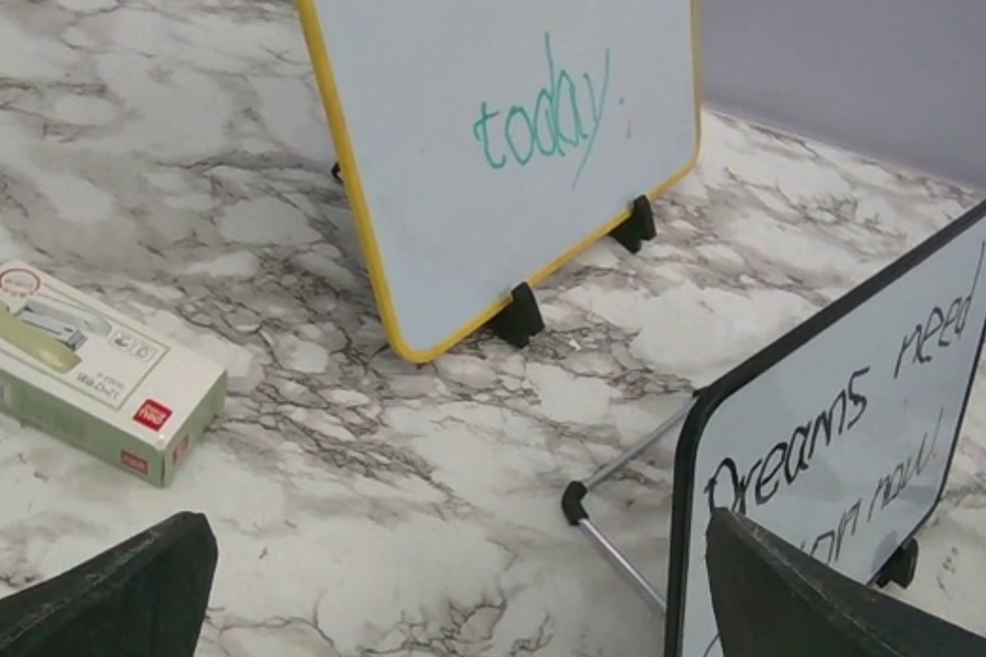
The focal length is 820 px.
Do I correct left or right to get aligned with the board near (x=510, y=74)? Reply in plain English.
In this image, the board near (x=510, y=74) sits on the gripper's right.
How deep is the board near (x=510, y=74) relative to the fingertips, in the gripper's pointing direction? Reply in plain English.
The forward offset of the board near (x=510, y=74) from the gripper's fingertips along the gripper's axis is 351 mm.
